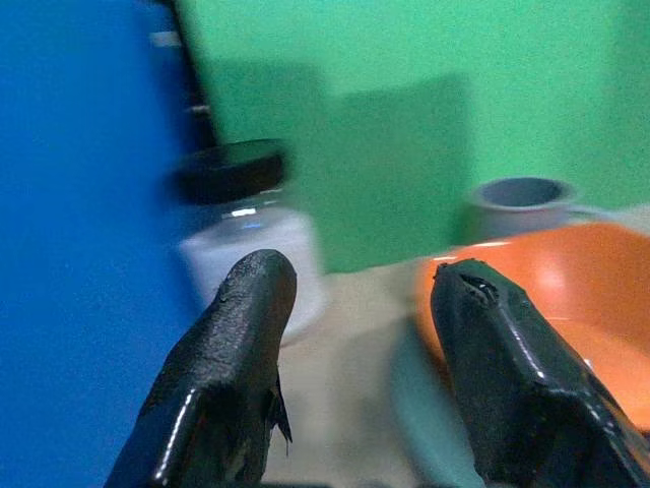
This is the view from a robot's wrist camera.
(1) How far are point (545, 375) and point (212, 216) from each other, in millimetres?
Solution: Estimated: 272 millimetres.
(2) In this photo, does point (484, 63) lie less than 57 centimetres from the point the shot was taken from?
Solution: yes
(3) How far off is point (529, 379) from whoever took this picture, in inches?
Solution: Approximately 2.4 inches.
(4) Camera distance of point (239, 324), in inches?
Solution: Depth: 2.7 inches.
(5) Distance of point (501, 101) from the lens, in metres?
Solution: That's 0.409 metres.
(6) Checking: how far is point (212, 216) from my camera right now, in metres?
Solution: Point (212, 216) sits about 0.303 metres away.
